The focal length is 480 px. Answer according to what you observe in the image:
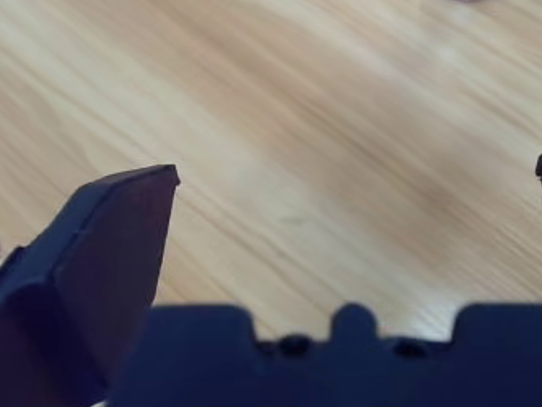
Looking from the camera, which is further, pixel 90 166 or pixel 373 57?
pixel 90 166

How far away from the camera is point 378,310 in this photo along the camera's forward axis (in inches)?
10.16

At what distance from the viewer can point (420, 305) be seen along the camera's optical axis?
253mm

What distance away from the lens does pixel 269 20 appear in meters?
0.300

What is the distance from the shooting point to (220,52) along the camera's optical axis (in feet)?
1.000

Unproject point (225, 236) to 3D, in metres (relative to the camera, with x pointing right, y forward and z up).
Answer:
(-0.025, 0.285, -0.019)

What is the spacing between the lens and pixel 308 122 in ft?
0.932

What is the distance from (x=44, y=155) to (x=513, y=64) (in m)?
0.287

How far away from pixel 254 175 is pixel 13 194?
149mm

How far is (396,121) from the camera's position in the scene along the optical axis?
0.891ft

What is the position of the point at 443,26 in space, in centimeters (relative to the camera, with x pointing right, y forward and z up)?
(10.2, 27.4, 10.6)

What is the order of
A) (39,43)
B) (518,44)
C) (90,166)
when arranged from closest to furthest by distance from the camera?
(518,44) < (90,166) < (39,43)

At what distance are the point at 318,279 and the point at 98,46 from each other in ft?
0.665

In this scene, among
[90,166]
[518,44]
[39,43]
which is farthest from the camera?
[39,43]

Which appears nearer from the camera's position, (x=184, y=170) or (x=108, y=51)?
(x=184, y=170)

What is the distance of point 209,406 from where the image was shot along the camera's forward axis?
1.96 inches

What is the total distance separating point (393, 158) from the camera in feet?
0.882

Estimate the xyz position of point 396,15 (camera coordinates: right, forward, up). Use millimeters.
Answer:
(75, 282, 114)

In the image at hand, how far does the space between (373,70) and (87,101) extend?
17.8 cm

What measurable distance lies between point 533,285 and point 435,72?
132mm

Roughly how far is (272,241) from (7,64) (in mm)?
210

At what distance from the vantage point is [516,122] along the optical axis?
0.836 ft

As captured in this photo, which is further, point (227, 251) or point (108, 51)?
point (108, 51)
